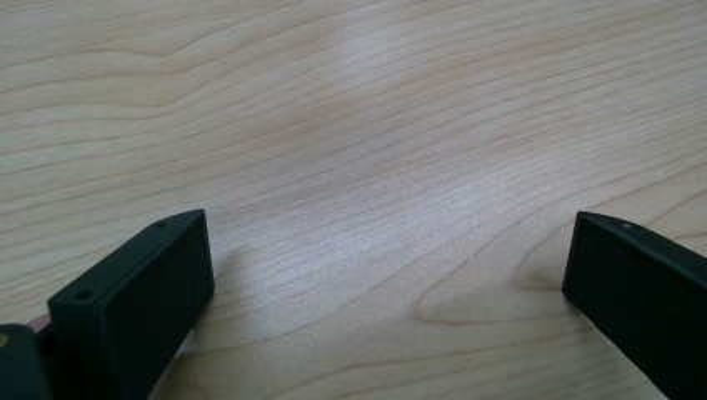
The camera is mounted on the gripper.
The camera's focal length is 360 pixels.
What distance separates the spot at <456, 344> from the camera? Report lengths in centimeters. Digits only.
9.1
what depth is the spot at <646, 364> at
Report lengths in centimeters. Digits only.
6.6
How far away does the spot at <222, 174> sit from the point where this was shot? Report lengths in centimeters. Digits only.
11.3
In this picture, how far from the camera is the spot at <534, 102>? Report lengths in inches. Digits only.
4.9
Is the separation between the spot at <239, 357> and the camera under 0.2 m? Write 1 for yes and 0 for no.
1
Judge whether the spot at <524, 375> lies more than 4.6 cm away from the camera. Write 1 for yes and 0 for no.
1
